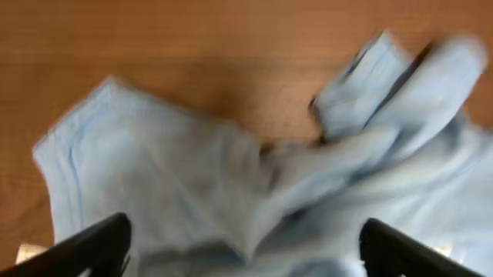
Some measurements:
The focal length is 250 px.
how much further does the gripper need to advance to be level with the shirt at pixel column 192, row 169
Reply in plain English.
=> Something like 0.067 m.
Sideways move to line up with the shirt at pixel column 192, row 169, please. Reply in plain English.
=> I'd say 0.035 m left.
